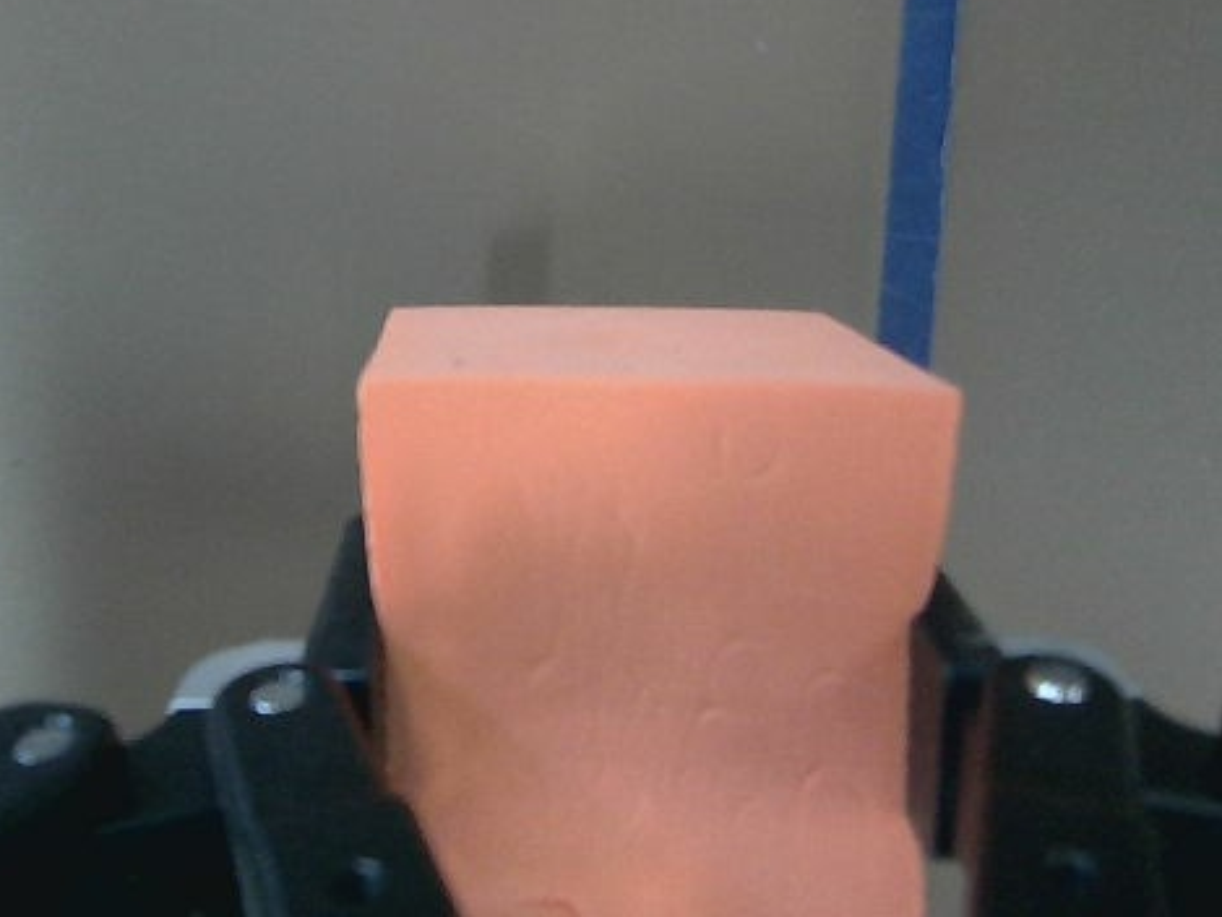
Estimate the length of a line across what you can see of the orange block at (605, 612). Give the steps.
True span: about 5.7 cm
Endpoints: (379, 612), (915, 612)
Apparent span = 915 - 379 = 536 px
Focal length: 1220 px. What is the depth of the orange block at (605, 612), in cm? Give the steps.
Depth = focal length * true span / apparent span = 1220 * 5.7 / 536 = 13.0 cm
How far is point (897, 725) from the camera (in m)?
0.130
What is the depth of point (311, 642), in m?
0.125
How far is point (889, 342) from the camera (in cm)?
21.9
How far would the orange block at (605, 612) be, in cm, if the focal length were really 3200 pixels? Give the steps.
Depth = focal length * true span / apparent span = 3200 * 5.7 / 536 = 34.0 cm
